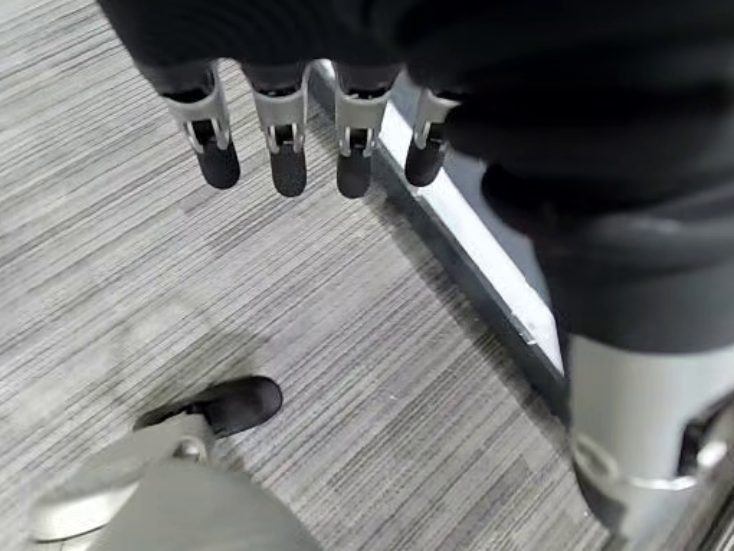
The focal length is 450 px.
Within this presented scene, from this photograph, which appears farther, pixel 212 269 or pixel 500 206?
pixel 212 269

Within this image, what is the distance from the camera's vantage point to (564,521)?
72.1 centimetres

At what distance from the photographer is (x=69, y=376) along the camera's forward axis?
0.55 metres

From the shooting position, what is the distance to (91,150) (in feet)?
2.01

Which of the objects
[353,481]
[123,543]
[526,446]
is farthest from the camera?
[526,446]

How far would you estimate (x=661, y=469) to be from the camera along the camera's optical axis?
8.4 centimetres

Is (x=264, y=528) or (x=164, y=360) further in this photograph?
(x=164, y=360)

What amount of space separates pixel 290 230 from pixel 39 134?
0.35m

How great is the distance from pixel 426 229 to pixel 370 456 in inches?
13.42

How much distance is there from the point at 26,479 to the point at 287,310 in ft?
1.22

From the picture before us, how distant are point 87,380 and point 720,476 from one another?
1.06 m

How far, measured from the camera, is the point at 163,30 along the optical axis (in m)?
0.07

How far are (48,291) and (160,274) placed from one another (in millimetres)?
134

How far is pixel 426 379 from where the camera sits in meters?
0.69

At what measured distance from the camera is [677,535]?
78.2cm

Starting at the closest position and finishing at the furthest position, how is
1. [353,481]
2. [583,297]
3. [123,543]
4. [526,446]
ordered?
1. [583,297]
2. [123,543]
3. [353,481]
4. [526,446]

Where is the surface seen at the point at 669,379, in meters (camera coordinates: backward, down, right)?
(-0.072, 0.016, 0.047)

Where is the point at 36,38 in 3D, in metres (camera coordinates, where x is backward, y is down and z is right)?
(-0.619, -0.327, -0.456)

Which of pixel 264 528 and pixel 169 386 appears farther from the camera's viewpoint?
pixel 169 386

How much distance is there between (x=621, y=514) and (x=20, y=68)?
801mm

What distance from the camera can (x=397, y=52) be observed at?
6.5 centimetres

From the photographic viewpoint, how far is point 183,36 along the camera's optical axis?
3.02 inches

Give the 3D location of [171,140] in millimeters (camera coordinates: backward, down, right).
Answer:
(-645, -193, -280)
